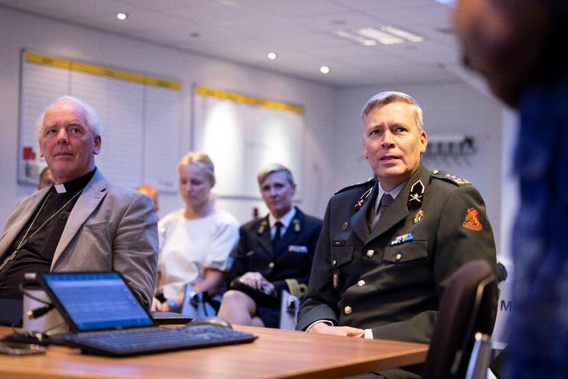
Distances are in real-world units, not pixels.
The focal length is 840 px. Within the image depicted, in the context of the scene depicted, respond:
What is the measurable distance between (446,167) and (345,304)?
30.1ft

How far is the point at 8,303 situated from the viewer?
2.31 metres

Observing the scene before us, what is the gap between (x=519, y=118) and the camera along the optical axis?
3.37ft

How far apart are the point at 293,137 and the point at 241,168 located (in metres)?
1.23

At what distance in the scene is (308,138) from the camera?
11.8 m

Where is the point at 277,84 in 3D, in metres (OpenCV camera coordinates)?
(-0.09, -1.40, 11.15)

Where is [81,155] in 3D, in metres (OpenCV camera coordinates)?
(-0.77, -0.13, 3.17)

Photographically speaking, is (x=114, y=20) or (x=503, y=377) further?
(x=114, y=20)

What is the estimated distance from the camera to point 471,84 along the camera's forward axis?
1084 centimetres

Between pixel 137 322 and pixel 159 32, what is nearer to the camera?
pixel 137 322

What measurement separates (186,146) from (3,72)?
8.35ft

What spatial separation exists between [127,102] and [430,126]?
4.76m

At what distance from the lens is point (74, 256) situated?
9.37 ft

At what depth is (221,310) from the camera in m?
5.12

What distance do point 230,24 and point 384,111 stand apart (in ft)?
18.3

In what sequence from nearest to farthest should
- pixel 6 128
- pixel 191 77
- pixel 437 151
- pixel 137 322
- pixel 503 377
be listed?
pixel 503 377 < pixel 137 322 < pixel 6 128 < pixel 191 77 < pixel 437 151

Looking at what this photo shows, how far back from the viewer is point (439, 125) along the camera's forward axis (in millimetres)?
11727

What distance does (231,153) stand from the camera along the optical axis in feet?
33.9

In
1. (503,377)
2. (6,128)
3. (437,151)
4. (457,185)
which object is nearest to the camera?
(503,377)

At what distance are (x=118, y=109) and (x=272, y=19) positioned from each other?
193 cm

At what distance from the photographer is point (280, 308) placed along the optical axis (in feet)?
16.4

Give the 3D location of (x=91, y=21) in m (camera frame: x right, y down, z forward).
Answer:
(-1.88, -1.64, 8.17)

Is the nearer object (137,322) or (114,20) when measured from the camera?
(137,322)
